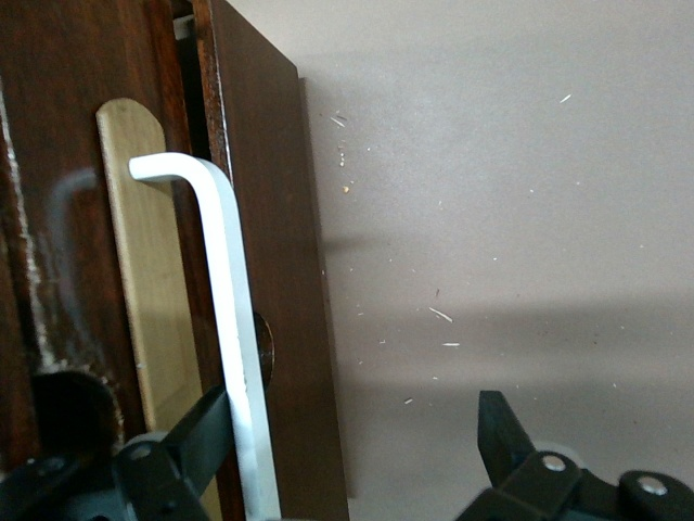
depth from camera for pixel (12,303)
Options: 10 cm | 21 cm
-> 10 cm
pixel (196,342) vs pixel (525,266), which is further away
Options: pixel (196,342) | pixel (525,266)
-> pixel (525,266)
How much distance separates the camera from pixel (640,473)?
Options: 5 cm | 9 cm
-> 9 cm
Checking: how far is pixel (672,139) from my camera right now?
Options: 23 cm | 37 cm
-> 23 cm
Does pixel (548,355) or pixel (42,122) sit farther from the camera?
Options: pixel (42,122) | pixel (548,355)
-> pixel (548,355)
